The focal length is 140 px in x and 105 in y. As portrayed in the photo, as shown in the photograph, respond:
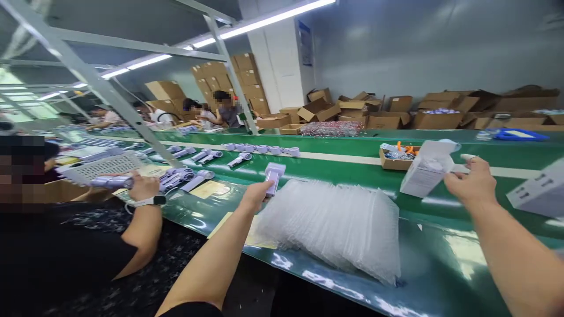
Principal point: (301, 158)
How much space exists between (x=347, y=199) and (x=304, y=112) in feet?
9.506

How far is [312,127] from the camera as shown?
119.0 centimetres

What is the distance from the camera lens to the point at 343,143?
3.787 ft

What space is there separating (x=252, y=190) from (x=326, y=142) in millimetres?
965

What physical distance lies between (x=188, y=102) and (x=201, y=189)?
2.208 metres

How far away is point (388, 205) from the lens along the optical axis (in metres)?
0.401

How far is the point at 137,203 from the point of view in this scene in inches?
18.15

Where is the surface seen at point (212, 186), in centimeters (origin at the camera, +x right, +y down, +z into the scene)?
(-42.6, 18.1, 66.3)

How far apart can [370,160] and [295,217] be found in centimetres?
56.8

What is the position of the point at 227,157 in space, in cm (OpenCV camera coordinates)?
(-55.3, -1.1, 103.8)

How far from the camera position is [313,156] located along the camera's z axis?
841 mm

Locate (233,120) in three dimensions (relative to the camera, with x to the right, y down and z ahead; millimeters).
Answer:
(-1008, -749, 2070)

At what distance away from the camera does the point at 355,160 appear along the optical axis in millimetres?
753

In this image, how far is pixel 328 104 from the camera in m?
2.848

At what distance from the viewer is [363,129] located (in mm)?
1163

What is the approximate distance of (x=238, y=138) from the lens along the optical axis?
66.34 inches

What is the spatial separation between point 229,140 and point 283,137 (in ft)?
3.046

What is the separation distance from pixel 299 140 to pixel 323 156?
19.37 inches
